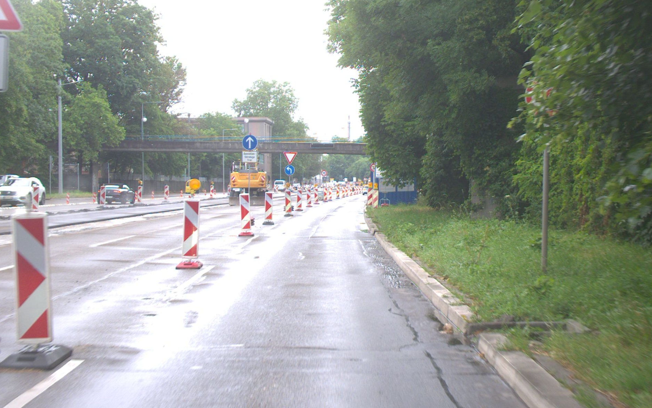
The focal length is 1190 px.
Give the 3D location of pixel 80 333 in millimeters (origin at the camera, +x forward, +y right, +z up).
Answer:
(11982, -2480, -1299)

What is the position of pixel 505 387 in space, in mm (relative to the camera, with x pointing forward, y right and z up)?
(9086, 1373, -1391)

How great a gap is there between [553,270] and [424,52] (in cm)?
1849

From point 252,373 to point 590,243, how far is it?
417 inches

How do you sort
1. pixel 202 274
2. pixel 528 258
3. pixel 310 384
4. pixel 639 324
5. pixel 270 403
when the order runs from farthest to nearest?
pixel 202 274 > pixel 528 258 > pixel 639 324 > pixel 310 384 > pixel 270 403

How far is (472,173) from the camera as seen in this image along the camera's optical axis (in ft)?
136

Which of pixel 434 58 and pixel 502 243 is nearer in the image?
pixel 502 243

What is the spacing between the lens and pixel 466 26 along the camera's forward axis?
108ft

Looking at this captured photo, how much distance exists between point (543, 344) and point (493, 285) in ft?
14.3

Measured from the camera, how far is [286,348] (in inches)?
435

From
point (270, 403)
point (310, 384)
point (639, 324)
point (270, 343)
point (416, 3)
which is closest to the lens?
point (270, 403)

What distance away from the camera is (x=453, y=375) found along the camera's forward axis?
9.45 meters

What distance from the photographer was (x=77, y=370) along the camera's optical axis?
974 cm

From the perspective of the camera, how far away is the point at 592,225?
22.3 metres

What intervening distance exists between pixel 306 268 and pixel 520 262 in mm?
4866

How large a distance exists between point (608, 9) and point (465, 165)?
111 ft

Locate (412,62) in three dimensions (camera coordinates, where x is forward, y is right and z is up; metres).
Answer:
(35.52, 2.59, 4.21)

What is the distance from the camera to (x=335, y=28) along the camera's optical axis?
3791cm

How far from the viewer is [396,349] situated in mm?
11146

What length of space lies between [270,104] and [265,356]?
35.6 m

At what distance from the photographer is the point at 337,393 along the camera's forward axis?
8.67 metres

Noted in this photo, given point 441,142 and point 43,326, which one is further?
point 441,142
